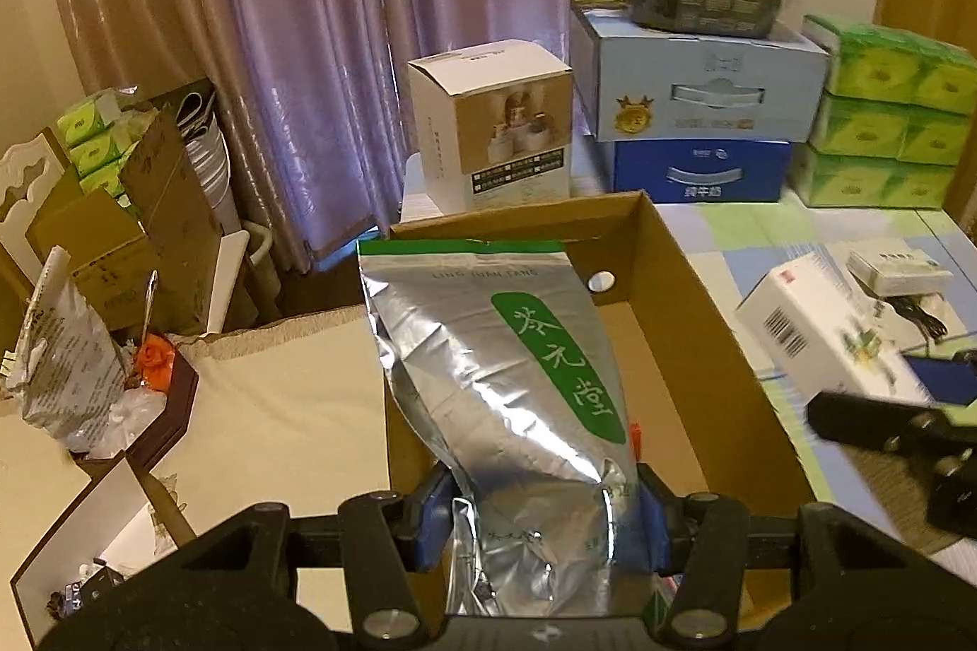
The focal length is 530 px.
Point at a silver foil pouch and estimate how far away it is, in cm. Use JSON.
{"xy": [493, 345], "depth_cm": 14.1}
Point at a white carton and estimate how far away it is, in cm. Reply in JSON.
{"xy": [799, 310], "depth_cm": 17.3}
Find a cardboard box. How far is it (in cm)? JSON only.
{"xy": [493, 109], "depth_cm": 46.6}
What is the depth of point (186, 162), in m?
0.994
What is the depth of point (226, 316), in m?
1.016
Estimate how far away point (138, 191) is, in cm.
73.1
